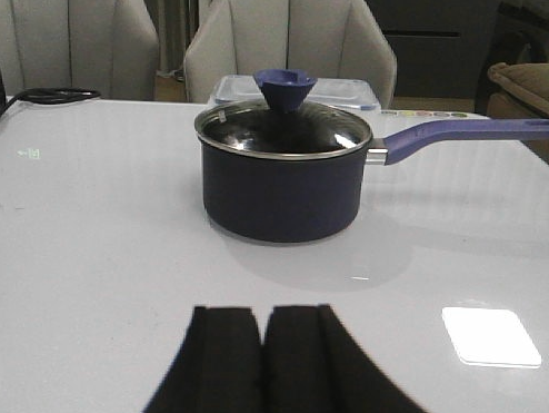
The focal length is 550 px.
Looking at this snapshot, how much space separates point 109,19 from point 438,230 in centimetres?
121.2

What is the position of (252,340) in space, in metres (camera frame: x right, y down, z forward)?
(-0.004, 0.024, 0.101)

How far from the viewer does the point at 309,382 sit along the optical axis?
9.2cm

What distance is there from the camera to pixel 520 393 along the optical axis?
1.169 ft

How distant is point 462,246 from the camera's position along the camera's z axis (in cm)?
52.1

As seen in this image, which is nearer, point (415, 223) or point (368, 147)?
point (368, 147)

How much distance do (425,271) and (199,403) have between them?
0.42 metres

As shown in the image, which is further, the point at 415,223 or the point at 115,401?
the point at 415,223

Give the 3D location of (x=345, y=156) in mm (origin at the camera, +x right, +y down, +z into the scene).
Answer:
(61, -43, 476)

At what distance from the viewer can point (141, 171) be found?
64.2 centimetres

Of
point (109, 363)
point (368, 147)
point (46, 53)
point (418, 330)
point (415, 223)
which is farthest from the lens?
point (46, 53)

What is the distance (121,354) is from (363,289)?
196 millimetres

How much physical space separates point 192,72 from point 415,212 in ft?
2.60

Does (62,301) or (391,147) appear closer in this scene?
(62,301)

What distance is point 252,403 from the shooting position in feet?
0.28

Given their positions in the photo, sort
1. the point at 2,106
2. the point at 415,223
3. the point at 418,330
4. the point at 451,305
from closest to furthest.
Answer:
the point at 418,330
the point at 451,305
the point at 415,223
the point at 2,106

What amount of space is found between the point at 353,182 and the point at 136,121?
1.390ft

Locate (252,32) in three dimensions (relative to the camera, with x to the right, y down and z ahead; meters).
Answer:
(-0.052, -0.416, 1.309)

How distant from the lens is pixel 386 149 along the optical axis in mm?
529

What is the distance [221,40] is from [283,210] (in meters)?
0.89

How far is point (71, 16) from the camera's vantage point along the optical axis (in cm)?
148.7

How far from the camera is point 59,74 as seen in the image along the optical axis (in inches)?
59.71

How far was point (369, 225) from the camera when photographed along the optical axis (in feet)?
1.80
